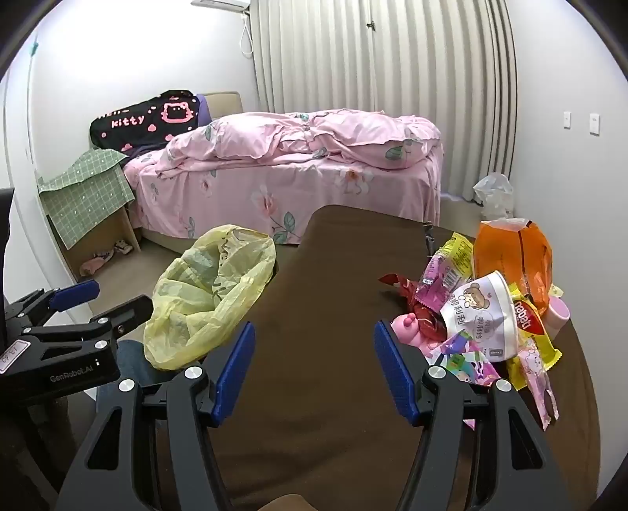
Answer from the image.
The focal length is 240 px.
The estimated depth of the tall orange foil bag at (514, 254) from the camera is 24.7 centimetres.
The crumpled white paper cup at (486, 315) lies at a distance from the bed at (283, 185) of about 62.6 centimetres.
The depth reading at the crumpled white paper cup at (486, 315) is 20.7 centimetres.
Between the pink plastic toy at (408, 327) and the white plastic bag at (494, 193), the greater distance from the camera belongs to the white plastic bag.
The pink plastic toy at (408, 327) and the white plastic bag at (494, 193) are 180.7 centimetres apart.
